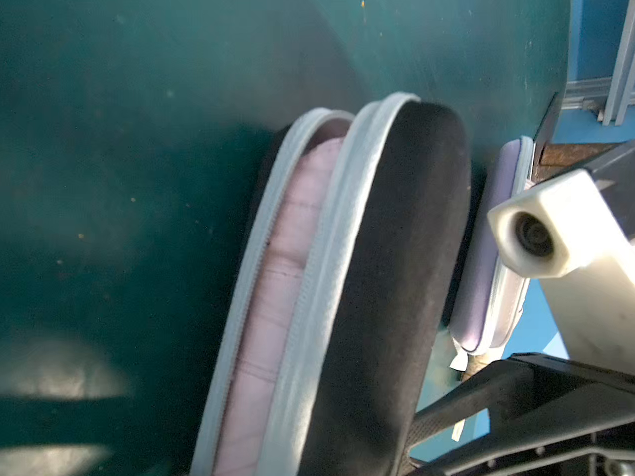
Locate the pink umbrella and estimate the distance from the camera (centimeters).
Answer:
(281,284), 8.6 centimeters

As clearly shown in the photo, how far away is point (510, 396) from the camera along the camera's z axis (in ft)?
0.506

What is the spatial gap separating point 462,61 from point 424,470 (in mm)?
224

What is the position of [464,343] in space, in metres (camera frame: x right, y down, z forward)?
(0.126, 0.087, 0.284)

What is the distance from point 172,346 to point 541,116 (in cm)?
60.0

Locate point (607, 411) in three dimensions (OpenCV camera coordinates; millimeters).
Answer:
(102, 57, 114)

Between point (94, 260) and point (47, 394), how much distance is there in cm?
3.0

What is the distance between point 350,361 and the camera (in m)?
0.074

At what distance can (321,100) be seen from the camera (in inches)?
5.09

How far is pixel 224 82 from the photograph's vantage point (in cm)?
9.7

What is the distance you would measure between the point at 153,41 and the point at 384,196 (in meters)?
0.063

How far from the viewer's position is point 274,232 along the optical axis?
0.295 ft

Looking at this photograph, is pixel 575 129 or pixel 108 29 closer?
pixel 108 29

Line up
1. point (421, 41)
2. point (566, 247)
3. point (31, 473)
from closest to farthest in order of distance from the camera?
point (31, 473), point (566, 247), point (421, 41)

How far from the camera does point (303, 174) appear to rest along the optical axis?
92 mm

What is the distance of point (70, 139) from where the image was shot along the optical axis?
2.78 inches

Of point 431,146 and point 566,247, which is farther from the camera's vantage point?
point 566,247

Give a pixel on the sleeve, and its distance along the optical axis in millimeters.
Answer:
[386,299], 77 millimeters

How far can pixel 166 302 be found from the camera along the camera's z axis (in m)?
0.092
